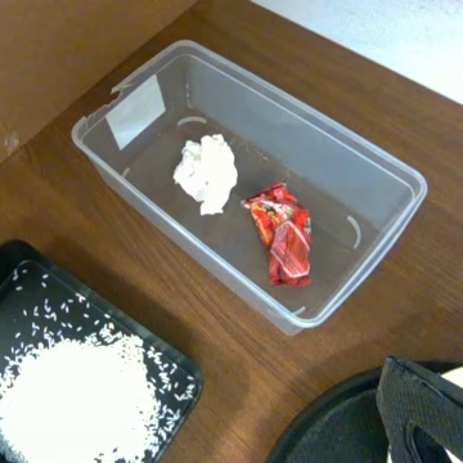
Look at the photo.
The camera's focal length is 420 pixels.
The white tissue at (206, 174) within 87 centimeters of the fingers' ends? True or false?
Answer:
true
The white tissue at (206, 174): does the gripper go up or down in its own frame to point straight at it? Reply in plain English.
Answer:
In the gripper's own frame, pointing straight at the white tissue at (206, 174) requires the gripper to move down.
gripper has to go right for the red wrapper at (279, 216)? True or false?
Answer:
true
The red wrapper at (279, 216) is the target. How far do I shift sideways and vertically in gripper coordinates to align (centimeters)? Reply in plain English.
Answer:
To center the red wrapper at (279, 216) on the tool axis, the gripper moves 10.5 centimeters right and 11.0 centimeters down.
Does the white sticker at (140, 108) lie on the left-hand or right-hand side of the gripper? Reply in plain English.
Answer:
The side of the gripper that the white sticker at (140, 108) is on is the left.
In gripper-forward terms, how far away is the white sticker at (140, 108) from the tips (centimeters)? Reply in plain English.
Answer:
Counting only the direction the gripper points, the white sticker at (140, 108) is ahead of the jaw tips by 44.4 centimeters.
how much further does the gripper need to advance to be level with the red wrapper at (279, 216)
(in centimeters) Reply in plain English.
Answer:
Moving straight along its axis, the tool tip reaches the level of the red wrapper at (279, 216) after 34.1 centimeters.
